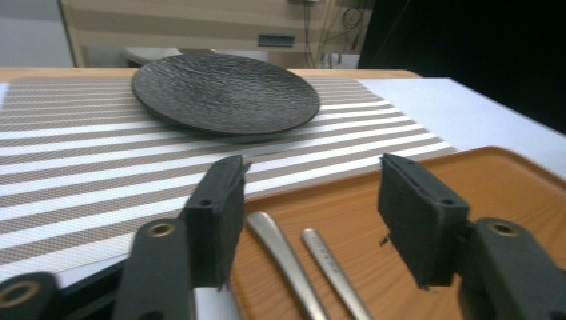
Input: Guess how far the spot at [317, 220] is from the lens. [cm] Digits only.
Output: 21.4
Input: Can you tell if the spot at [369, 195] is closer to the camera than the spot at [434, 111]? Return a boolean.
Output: true
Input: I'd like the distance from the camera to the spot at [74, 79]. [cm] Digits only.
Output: 32.1
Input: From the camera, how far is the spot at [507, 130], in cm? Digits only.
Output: 44.9
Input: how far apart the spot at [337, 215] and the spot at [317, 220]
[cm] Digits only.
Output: 1.8
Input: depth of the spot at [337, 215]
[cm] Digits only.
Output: 22.2
